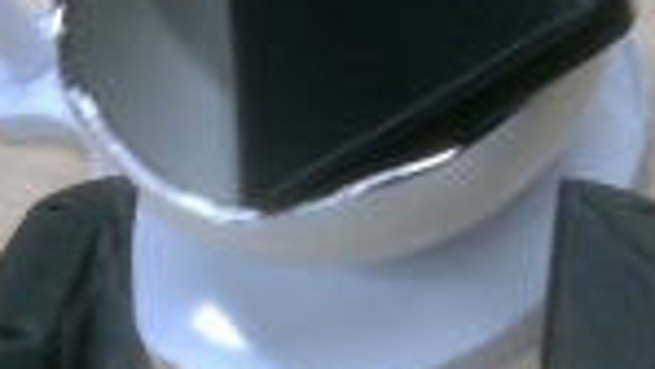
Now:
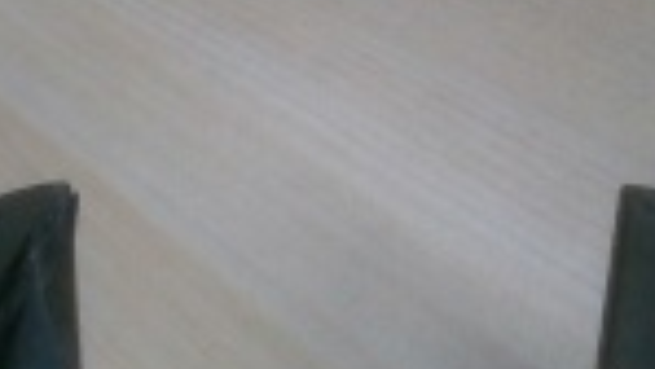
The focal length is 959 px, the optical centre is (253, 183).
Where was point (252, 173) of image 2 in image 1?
out of view
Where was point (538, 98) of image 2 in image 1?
out of view
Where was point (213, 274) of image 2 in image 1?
out of view
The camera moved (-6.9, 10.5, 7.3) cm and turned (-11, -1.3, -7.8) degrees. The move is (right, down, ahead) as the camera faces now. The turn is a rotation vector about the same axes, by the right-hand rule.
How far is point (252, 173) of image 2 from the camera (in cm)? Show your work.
Match in image 1: out of view, so can't triangulate
Estimated depth ≈ 17.1 cm
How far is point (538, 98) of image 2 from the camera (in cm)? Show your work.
Match in image 1: out of view, so can't triangulate
Estimated depth ≈ 16.0 cm
